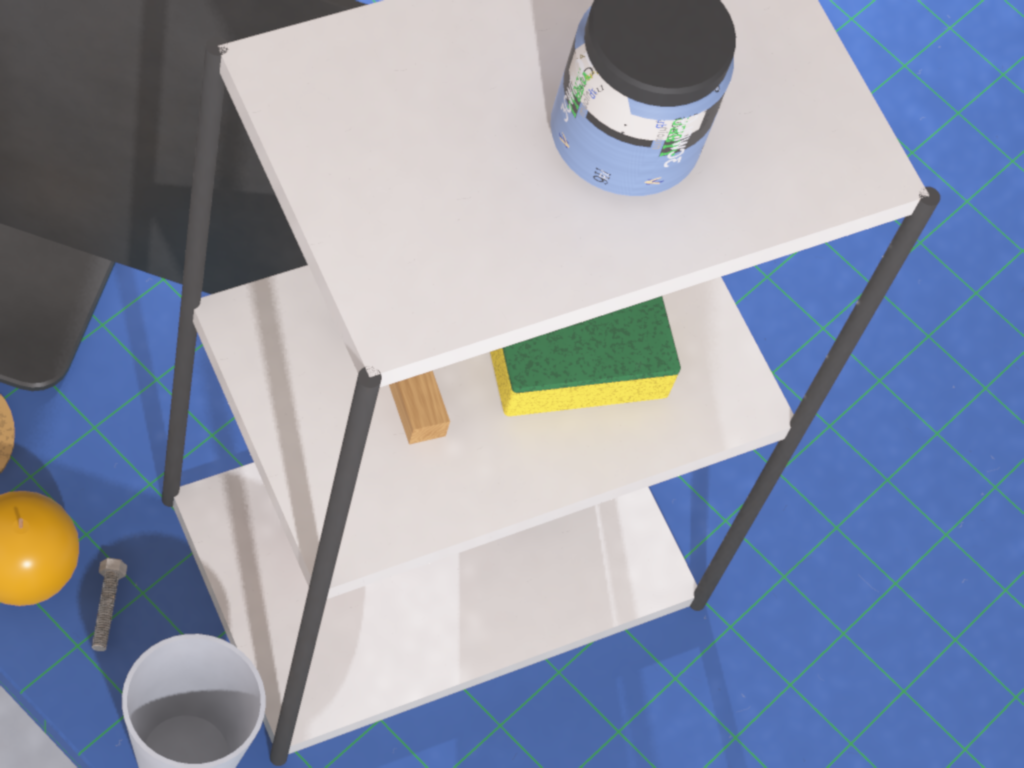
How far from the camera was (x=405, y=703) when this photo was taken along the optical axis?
1750mm

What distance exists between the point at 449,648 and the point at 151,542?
216 mm

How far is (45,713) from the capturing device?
1723 mm

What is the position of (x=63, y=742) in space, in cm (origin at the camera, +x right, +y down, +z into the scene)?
(-29.5, 23.6, 172.4)

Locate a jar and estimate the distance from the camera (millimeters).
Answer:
(642,91), 1244 millimeters

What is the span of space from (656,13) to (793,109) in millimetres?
135

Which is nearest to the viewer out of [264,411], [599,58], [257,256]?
[599,58]

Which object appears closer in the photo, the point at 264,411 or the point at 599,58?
the point at 599,58

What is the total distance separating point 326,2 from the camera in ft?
4.857

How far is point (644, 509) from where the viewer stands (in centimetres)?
184.5

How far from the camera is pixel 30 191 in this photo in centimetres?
175.4

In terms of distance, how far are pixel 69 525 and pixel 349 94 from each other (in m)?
0.512

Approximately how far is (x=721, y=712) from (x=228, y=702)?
0.343 m

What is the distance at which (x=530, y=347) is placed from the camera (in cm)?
154.0

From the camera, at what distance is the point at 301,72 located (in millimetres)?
1328

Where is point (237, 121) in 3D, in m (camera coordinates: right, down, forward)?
(-0.168, -0.161, 1.610)

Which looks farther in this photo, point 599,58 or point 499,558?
point 499,558

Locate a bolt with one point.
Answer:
(107, 600)

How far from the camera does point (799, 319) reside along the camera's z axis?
1.955 m
